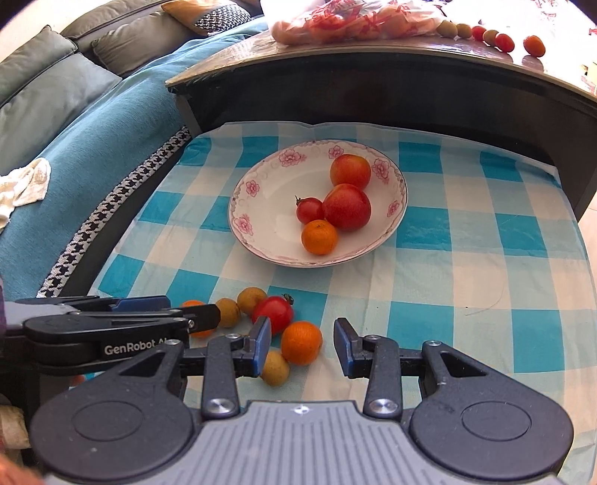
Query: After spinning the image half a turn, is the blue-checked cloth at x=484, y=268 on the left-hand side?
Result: yes
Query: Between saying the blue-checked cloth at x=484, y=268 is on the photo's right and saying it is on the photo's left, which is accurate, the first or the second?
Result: the first
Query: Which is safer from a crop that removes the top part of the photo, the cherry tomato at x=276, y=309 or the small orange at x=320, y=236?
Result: the cherry tomato
